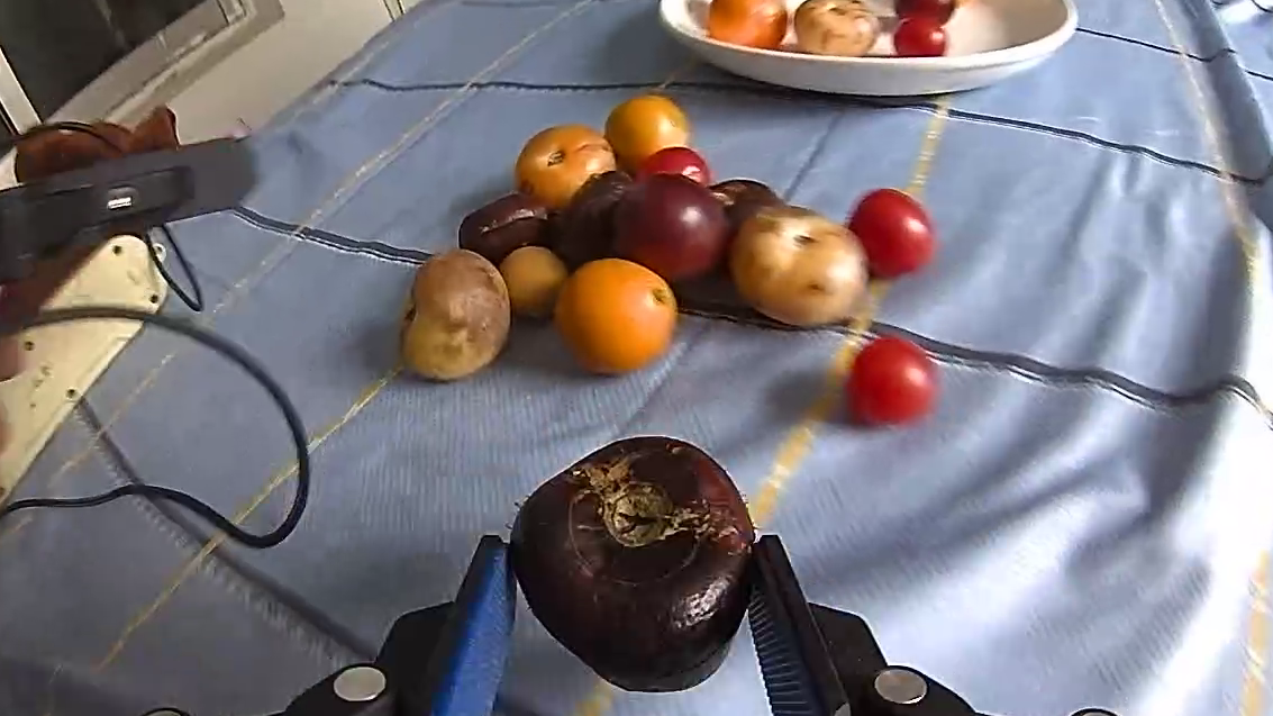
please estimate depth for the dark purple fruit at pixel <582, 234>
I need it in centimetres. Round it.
25

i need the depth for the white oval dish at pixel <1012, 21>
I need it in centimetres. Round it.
35

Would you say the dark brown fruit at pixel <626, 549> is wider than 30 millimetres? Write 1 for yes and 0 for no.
1

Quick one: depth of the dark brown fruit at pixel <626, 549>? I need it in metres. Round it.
0.11

